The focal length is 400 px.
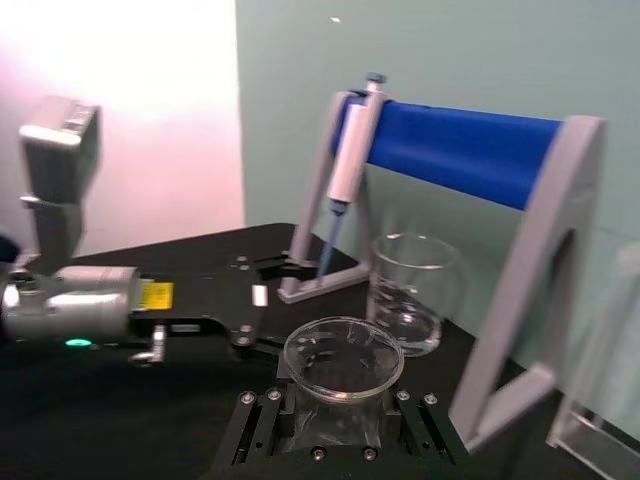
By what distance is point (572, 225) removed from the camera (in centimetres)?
28.9

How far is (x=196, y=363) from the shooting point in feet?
1.36

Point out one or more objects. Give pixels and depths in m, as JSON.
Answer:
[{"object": "pipette", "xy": [350, 165], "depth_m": 0.422}]

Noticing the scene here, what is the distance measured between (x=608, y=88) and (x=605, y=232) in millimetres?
121

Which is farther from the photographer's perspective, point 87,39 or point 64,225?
point 87,39

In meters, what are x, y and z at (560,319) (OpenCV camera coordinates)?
(0.223, 0.073, 0.359)

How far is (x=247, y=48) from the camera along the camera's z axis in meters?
0.86

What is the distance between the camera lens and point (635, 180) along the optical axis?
31.7 cm

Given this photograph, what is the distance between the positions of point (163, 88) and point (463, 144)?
0.74 metres

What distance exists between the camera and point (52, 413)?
0.35 m

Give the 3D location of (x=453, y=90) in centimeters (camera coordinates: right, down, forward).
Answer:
(15.5, -17.1, 44.6)

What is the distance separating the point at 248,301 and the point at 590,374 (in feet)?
0.93

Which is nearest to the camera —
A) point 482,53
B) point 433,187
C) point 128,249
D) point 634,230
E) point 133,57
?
point 634,230

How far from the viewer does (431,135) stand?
36.5cm

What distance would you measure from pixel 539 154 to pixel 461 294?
24.7cm

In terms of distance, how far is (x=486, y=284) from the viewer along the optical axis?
1.503 feet

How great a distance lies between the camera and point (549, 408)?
1.233 ft

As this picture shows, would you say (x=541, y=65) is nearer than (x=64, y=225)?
No
